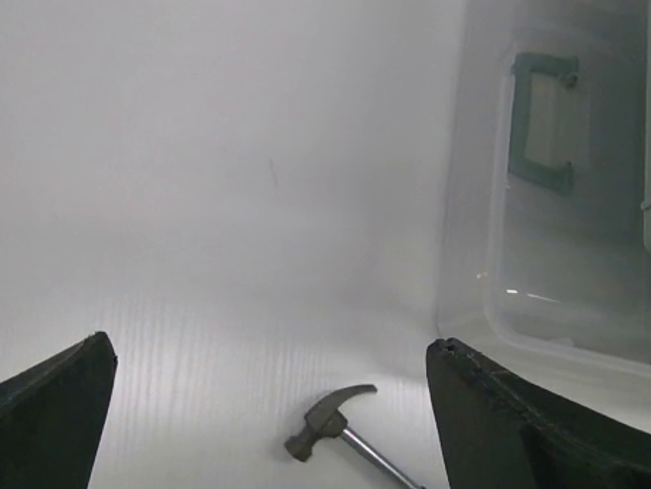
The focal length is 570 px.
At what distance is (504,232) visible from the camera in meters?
0.433

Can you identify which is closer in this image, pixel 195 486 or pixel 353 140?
pixel 195 486

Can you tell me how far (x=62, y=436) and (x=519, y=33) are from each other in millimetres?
489

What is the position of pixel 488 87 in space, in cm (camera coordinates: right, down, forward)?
(13.1, -12.5, 46.7)

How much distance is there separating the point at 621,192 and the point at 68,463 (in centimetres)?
46.7

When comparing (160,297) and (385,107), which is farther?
(385,107)

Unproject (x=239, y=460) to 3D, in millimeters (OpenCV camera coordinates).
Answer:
(-53, 135, 341)

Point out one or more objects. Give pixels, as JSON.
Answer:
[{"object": "clear lid", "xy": [582, 260]}]

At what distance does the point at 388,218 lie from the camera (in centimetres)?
41.5

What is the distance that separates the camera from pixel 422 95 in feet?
1.491

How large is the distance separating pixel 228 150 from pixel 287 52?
0.096m

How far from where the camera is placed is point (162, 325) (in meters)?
0.356

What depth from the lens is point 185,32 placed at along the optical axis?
424mm

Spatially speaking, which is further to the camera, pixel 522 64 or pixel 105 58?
pixel 522 64

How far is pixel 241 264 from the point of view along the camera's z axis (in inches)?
14.95

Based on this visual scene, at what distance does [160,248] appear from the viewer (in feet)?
1.216

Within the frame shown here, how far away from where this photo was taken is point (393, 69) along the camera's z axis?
45.6 cm

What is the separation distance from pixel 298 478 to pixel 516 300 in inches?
7.94
